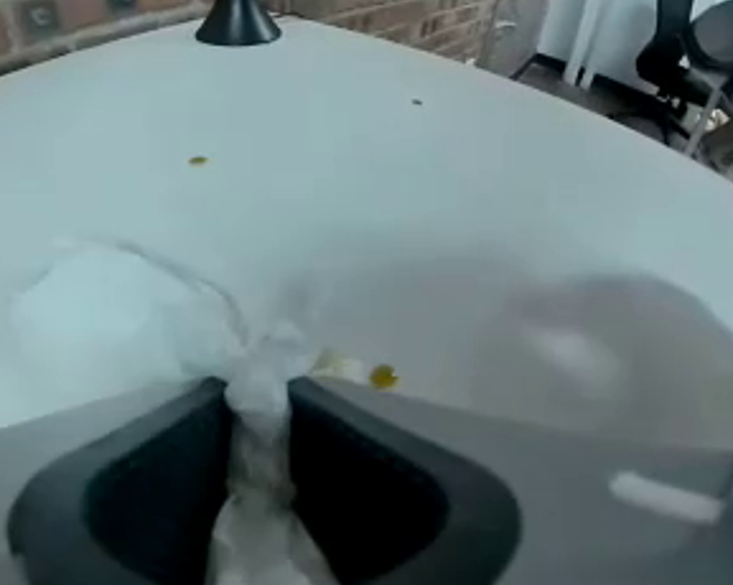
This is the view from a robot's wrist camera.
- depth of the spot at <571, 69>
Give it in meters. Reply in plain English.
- The distance between the lens and the spot at <571, 69> is 2.569 m.
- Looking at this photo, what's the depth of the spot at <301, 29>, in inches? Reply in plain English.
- Along the camera's viewing axis, the spot at <301, 29> is 15.0 in out.
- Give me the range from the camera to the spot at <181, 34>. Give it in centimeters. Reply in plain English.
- In this image, the depth of the spot at <181, 34> is roughly 33.0 cm.
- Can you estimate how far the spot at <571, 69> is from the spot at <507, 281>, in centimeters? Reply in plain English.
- The distance separating the spot at <507, 281> and the spot at <571, 69> is roughly 322.9 cm.
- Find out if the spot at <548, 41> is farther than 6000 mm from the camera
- No
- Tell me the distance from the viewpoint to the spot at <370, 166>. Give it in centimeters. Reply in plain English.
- The spot at <370, 166> is at a depth of 21.6 cm.
